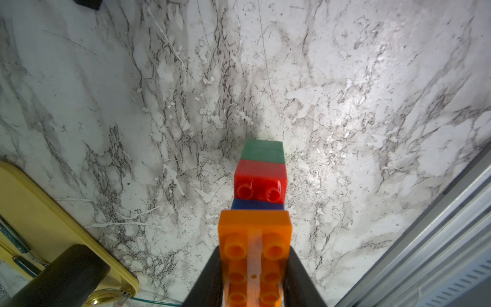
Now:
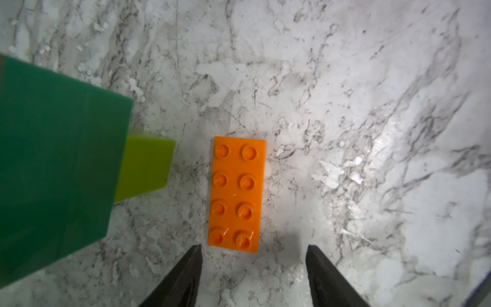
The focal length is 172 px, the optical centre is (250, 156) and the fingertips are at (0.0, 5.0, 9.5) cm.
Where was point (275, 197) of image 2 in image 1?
[345, 159]
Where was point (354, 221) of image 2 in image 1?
[391, 161]
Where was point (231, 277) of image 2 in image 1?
[322, 202]
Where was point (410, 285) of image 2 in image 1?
[420, 184]
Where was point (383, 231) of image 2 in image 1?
[408, 163]
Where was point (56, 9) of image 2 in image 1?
[170, 74]
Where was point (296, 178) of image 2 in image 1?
[357, 147]
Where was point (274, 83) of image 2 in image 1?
[341, 94]
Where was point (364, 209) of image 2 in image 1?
[397, 154]
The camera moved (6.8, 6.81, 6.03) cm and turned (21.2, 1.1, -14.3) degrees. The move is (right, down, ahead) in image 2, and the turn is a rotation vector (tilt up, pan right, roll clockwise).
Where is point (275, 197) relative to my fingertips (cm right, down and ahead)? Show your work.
In image 1: (345, 159)
Lens distortion: small
Without the rotation = (345, 159) rotated by (-21.2, -1.1, 14.3) degrees = (338, 252)
Disparity in x = 338 - 275 = 63 px
Pixels from centre = 338 - 250 = 88 px
Depth = (focal length * move right - pixels from centre * move ahead) / disparity = (172 * 6.8 - 88 * 6.03) / 63 = (1169.6 - 530.64) / 63 = 638.96 / 63 = 10.1 cm
Right of the camera = (x - centre x) * depth / focal length = (275 - 250) * 10.1 / 172 = 1.5 cm
Down from the camera = (y - centre y) * depth / focal length = (197 - 156) * 10.1 / 172 = 2.4 cm
From the fingertips = (right, down, depth) - fingertips = (1.5, 2.4, 10.1) - (0.0, 5.0, 9.5) = (1.5, -2.6, 0.6) cm
Would the fingertips close on that exact spot? no
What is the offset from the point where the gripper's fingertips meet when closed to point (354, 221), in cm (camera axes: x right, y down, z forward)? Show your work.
In image 1: (391, 161)
Lens distortion: small, but non-square pixels can throw off triangulation
Depth: about 9.9 cm
Right of the camera: about 6.0 cm
Down from the camera: about 3.5 cm
From the fingertips = (right, down, depth) - fingertips = (6.0, 3.5, 9.9) - (0.0, 5.0, 9.5) = (6.0, -1.5, 0.4) cm
Would the fingertips close on that exact spot? no
